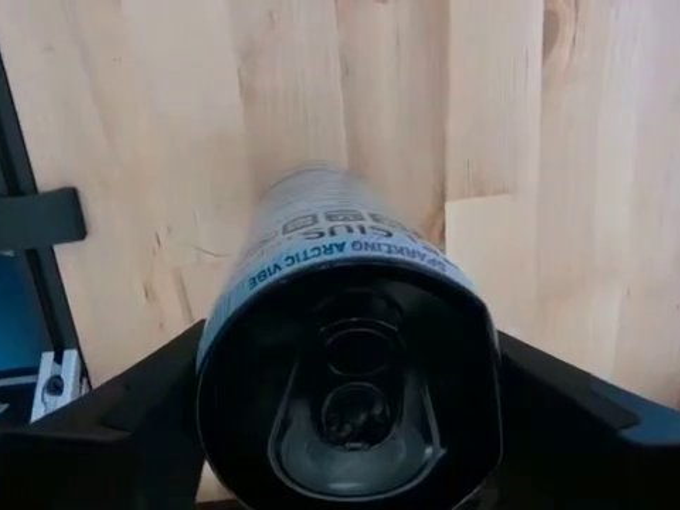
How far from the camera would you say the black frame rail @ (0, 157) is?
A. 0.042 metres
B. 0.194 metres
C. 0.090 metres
B.

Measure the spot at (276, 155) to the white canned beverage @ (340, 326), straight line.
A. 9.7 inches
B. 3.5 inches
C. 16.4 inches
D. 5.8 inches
D.

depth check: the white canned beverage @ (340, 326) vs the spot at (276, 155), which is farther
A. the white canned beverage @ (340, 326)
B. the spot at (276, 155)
B.

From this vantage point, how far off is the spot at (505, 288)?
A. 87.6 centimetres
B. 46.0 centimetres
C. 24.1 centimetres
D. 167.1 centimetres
C.

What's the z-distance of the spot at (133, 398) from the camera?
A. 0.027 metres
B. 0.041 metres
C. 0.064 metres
C.

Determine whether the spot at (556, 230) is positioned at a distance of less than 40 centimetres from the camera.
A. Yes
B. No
A.

